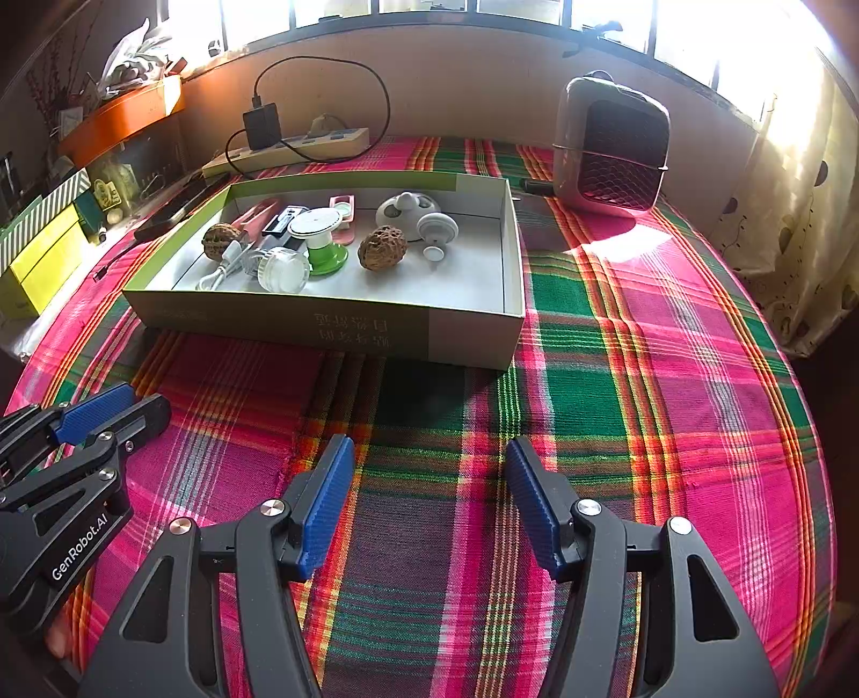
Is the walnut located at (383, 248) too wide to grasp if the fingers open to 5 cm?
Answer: no
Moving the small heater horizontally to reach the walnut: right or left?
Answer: left
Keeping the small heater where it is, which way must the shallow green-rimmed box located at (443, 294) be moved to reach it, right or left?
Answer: right
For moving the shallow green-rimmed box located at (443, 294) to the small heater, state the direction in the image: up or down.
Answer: up
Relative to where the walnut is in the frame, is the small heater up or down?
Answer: up
